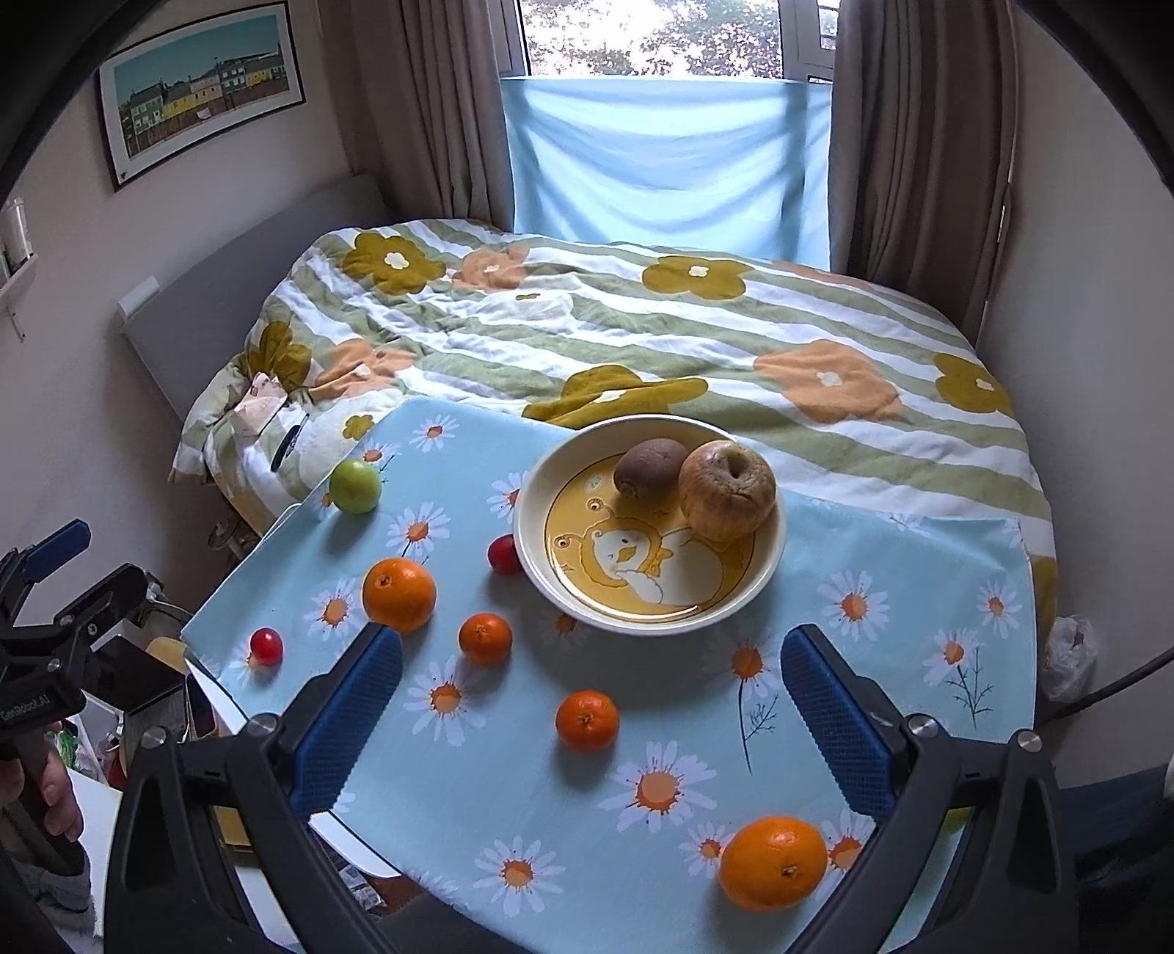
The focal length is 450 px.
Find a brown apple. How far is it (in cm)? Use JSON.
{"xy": [727, 488], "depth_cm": 28.8}
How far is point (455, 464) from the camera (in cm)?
42.7
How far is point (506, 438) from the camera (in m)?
0.444
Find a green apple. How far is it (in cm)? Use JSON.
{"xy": [356, 485], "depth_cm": 37.2}
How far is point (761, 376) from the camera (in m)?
0.746
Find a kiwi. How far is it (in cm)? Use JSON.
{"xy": [646, 472], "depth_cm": 34.0}
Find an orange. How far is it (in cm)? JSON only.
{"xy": [776, 859], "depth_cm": 15.9}
